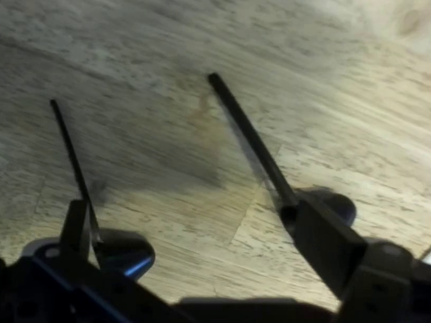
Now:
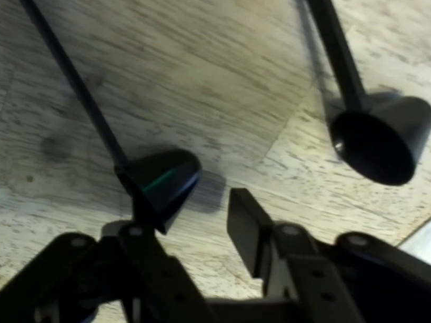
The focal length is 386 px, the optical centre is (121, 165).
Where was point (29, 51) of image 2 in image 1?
[55, 167]
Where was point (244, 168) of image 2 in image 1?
[218, 247]
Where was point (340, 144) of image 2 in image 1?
[293, 229]
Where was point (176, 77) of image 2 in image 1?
[156, 181]
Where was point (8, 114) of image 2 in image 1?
[40, 209]
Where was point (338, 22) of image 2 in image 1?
[267, 144]
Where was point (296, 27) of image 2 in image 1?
[240, 146]
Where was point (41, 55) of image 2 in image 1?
[63, 169]
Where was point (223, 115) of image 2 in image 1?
[195, 208]
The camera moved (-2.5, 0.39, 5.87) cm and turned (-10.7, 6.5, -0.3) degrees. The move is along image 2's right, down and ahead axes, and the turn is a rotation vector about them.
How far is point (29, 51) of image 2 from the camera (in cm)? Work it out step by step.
Match in image 1: (55, 167)
Lens distortion: small
Without the rotation = (55, 167) rotated by (10.7, -6.5, 0.3) degrees = (7, 93)
Shift in y = 93 − 51 = 42 px
Pixels from centre = 93 − 165 = -72 px
Depth = (focal length × move down − pixels from centre × move ahead) ÷ shift = (386 × 0.39 − (-72) × 5.87) ÷ 42 = (150.54 − (-422.64)) ÷ 42 = 573.18 ÷ 42 = 13.6 cm
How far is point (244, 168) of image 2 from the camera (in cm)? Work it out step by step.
Match in image 1: (218, 247)
Lens distortion: small
Without the rotation = (218, 247) rotated by (10.7, -6.5, 0.3) degrees = (171, 173)
Shift in x = 171 − 244 = -73 px
Pixels from centre = 171 − 121 = 50 px
Depth = (focal length × move right − pixels from centre × move ahead) ÷ shift = (386 × (-2.5) − 50 × 5.87) ÷ (-73) = (-965 − 293.5) ÷ (-73) = -1258.5 ÷ (-73) = 17.2 cm
